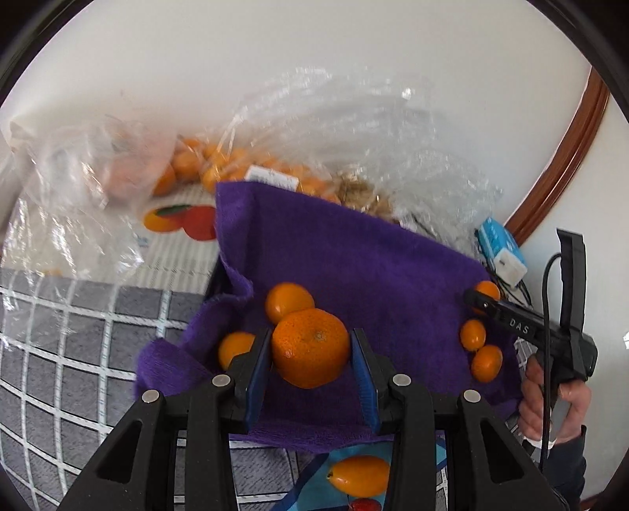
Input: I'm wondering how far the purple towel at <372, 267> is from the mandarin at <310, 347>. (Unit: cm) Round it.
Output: 16 cm
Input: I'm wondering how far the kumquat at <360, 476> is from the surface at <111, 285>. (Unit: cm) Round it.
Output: 21 cm
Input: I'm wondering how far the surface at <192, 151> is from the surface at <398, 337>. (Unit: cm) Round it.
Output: 29 cm
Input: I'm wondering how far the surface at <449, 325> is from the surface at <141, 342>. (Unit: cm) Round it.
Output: 29 cm
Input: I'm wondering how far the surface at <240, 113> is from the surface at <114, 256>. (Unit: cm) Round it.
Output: 20 cm
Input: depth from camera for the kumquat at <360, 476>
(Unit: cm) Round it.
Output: 10 cm
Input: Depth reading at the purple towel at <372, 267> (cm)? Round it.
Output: 25 cm
